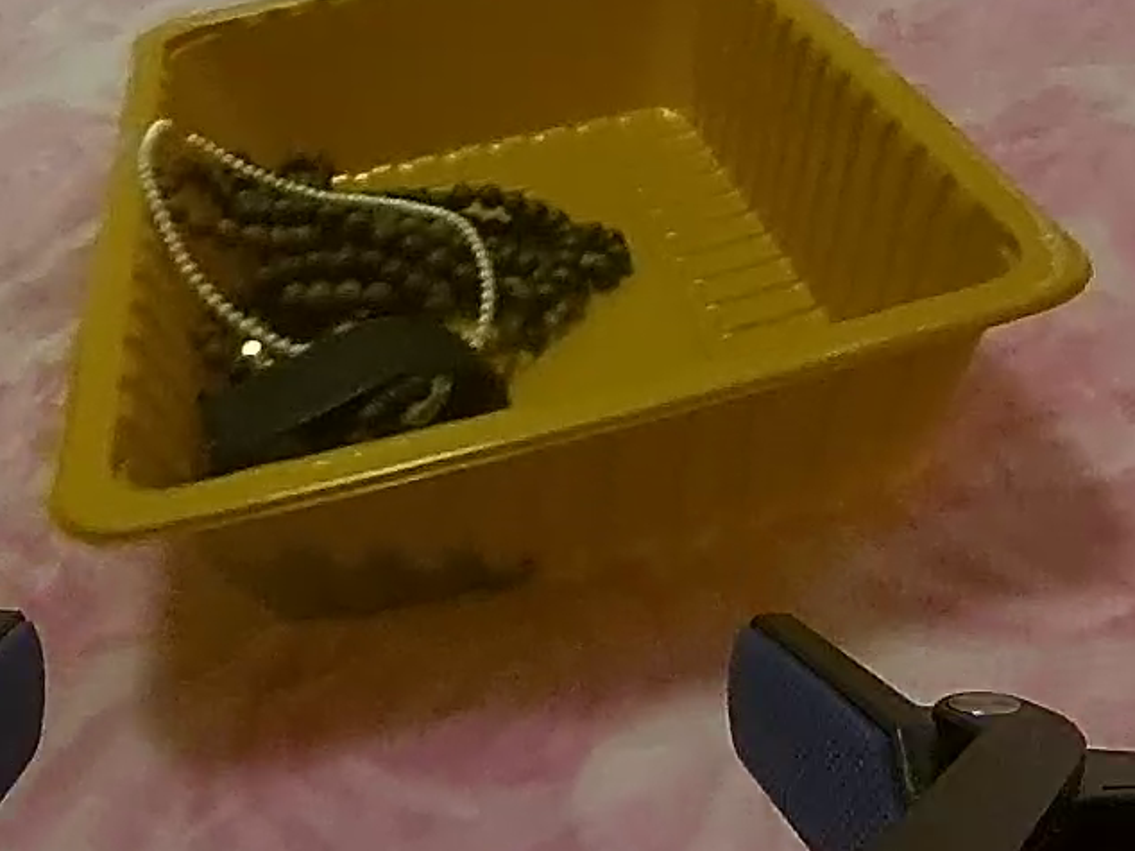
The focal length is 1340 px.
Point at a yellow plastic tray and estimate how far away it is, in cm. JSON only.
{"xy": [822, 242], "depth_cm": 35.5}
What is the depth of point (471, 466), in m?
0.254
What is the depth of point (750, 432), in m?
0.261
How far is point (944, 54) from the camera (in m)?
0.471
